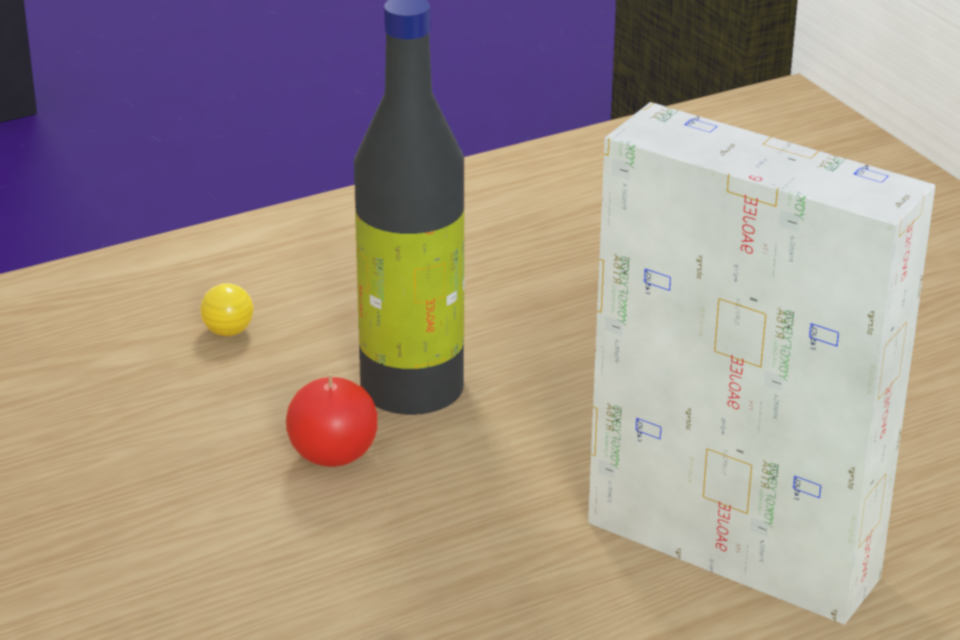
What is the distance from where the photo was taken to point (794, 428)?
1295mm

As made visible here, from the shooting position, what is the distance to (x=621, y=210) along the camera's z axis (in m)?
1.292

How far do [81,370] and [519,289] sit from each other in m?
0.345

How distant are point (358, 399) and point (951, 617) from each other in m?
0.417

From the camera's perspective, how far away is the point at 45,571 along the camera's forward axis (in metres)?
1.385

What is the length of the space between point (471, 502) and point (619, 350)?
0.573 feet

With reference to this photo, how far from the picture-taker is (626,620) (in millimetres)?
1348

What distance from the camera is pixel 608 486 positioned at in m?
1.404

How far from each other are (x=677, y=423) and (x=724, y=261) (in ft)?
0.422

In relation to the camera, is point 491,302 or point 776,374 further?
point 491,302

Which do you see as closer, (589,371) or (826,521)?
(826,521)

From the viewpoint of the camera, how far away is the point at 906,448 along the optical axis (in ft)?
4.938

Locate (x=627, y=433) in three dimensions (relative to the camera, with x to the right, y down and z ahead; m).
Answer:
(0.095, 0.073, 1.373)

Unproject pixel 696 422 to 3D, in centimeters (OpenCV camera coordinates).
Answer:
(13.5, 6.4, 133.7)

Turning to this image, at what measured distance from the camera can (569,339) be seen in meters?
1.620

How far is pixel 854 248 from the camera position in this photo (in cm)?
121.1

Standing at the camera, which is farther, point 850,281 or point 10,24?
point 10,24
